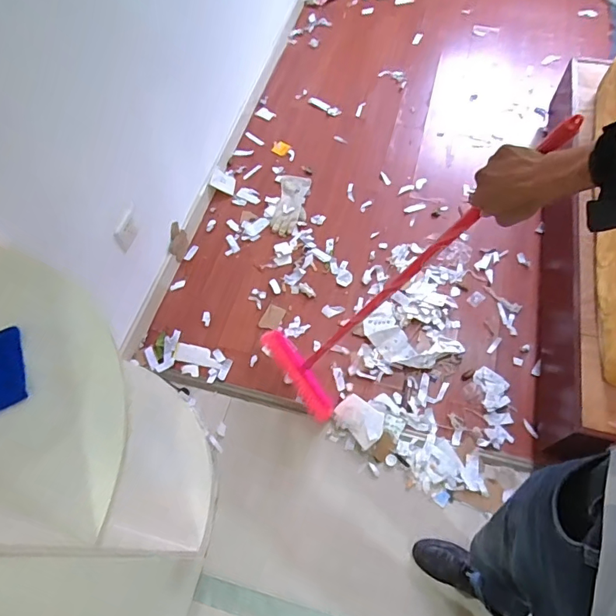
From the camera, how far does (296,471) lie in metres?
1.384

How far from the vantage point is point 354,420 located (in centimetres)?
140.1

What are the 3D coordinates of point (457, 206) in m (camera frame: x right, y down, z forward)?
(0.587, -0.397, 1.818)

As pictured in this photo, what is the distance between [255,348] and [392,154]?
3.390ft

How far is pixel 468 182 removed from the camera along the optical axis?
1.887 meters

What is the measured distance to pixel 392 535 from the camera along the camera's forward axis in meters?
1.277

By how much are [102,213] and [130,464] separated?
43.42 inches

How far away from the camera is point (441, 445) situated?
138.7cm

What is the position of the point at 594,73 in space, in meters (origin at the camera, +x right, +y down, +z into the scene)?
(1.053, -0.864, 1.704)

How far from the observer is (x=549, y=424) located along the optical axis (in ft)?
4.518

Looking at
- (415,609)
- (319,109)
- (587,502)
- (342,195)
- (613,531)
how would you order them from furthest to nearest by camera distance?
(319,109) > (342,195) > (415,609) > (587,502) > (613,531)

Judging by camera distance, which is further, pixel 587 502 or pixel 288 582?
pixel 288 582

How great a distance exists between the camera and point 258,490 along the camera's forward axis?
1.364 meters

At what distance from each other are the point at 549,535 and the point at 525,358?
1.145 metres

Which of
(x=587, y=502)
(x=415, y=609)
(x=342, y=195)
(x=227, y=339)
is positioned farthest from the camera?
(x=342, y=195)

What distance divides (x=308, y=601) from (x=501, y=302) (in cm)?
111.3

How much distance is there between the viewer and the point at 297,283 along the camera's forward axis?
5.500 ft

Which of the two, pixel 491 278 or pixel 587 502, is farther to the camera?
pixel 491 278

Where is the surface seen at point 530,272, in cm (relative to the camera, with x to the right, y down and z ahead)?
(80.1, -12.7, 166.6)

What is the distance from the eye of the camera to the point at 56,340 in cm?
81.1

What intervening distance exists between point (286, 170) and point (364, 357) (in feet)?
2.912

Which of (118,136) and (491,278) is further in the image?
(118,136)

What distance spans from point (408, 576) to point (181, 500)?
64.7 cm
